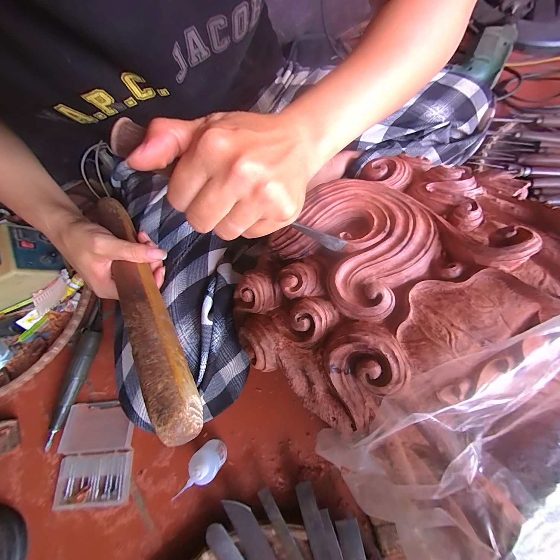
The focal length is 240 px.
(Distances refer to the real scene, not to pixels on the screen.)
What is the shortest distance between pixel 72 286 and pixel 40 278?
49 mm

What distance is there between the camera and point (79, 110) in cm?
20.0

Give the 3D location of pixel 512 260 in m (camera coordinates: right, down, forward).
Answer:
(0.152, -0.013, 0.155)

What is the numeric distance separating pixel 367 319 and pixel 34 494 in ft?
1.621

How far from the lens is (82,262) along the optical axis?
23.9 cm

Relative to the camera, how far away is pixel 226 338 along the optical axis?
0.892ft

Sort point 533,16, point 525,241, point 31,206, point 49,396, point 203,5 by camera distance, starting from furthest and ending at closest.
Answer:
point 533,16
point 49,396
point 31,206
point 203,5
point 525,241

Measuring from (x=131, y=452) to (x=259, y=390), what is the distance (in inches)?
7.63

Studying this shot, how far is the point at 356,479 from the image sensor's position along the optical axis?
21.4 cm

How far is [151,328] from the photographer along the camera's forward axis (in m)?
0.198

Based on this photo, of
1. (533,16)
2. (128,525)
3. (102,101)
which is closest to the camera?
(102,101)

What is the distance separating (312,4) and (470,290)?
0.736 m

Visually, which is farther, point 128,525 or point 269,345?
point 128,525

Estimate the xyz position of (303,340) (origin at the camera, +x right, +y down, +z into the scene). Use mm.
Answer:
(19, 50, 195)

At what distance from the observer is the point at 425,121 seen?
0.376m

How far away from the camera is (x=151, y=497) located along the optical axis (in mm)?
315

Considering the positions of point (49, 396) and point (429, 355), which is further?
point (49, 396)

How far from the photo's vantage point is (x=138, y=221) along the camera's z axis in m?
0.321

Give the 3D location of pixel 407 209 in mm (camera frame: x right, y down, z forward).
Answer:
(106, -59, 197)

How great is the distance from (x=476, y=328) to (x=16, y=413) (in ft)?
1.918

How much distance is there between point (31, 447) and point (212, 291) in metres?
0.374

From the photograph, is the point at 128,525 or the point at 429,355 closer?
the point at 429,355

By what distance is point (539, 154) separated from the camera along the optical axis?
45.4 centimetres
